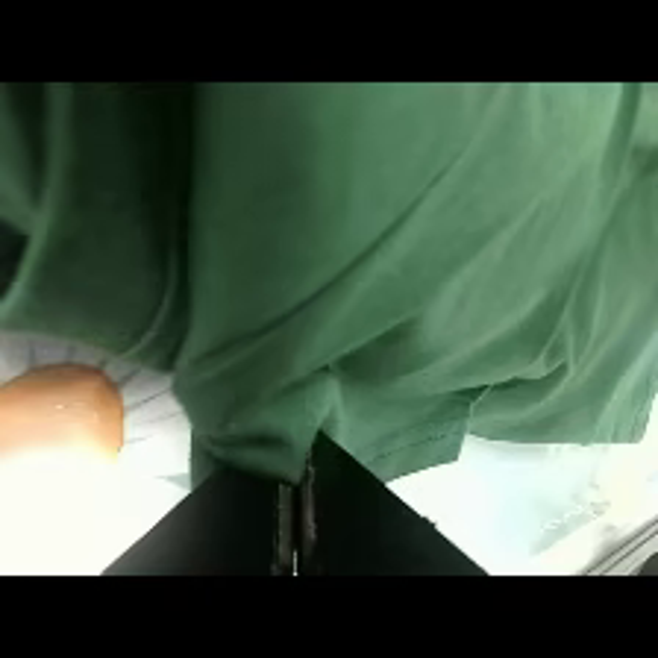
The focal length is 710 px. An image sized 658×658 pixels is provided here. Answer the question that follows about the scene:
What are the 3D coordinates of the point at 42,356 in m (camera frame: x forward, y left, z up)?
(0.145, 0.054, -0.003)

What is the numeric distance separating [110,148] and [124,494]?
8.5cm

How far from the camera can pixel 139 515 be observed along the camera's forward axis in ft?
0.58

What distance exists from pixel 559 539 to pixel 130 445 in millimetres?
341

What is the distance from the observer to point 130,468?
0.17 m

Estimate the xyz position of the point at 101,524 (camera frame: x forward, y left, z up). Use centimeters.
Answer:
(17.0, 4.9, -4.4)

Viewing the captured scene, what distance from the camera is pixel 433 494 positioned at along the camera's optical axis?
0.953 ft

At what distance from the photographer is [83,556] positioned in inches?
6.69

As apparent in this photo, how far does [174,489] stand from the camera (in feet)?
0.60

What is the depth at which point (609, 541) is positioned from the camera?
1.693ft

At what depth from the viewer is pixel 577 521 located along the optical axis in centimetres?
44.0

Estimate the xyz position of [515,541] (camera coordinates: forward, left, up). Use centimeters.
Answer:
(37.8, -11.2, -10.8)

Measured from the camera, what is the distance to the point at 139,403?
16.4 cm

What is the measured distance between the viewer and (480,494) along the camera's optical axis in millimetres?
322
